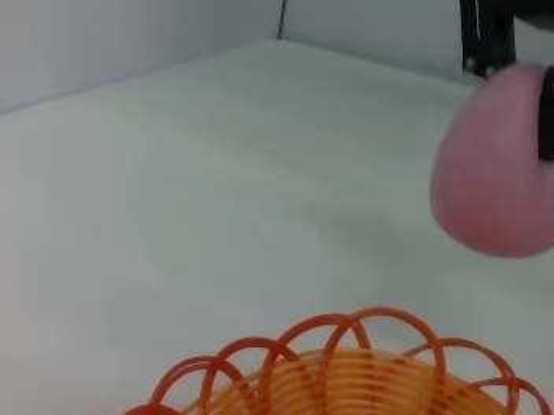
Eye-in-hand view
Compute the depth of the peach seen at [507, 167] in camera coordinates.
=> about 34.2 centimeters
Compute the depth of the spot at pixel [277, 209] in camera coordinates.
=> about 54.1 centimeters
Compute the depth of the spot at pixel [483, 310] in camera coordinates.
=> about 46.1 centimeters
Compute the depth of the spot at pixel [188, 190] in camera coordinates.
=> about 55.2 centimeters
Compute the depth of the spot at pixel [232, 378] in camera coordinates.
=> about 32.3 centimeters
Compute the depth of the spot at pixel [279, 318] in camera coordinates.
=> about 43.1 centimeters
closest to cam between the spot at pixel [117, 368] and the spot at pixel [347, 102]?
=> the spot at pixel [117, 368]
